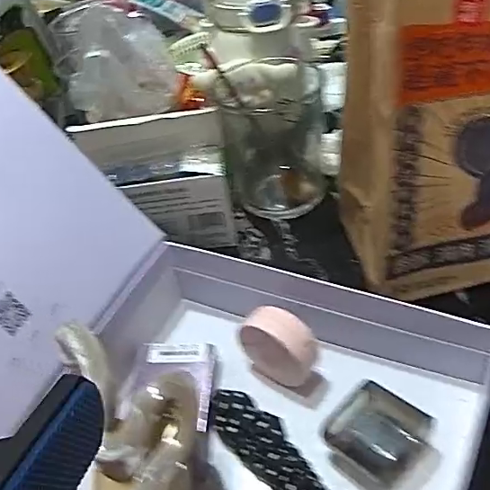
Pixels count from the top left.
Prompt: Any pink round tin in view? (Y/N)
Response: Y

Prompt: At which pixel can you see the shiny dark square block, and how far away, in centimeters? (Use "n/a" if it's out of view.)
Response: (x=378, y=432), 27 centimetres

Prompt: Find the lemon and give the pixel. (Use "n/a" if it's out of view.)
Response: n/a

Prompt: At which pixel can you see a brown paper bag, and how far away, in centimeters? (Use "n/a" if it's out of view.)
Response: (x=476, y=115), 30 centimetres

